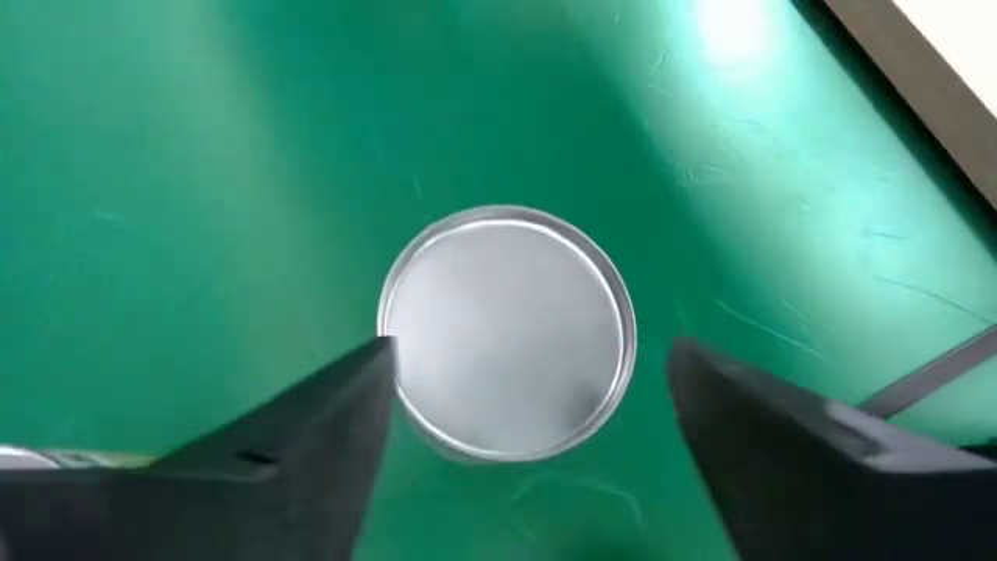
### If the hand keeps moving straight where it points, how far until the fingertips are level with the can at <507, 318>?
About 2.3 cm.

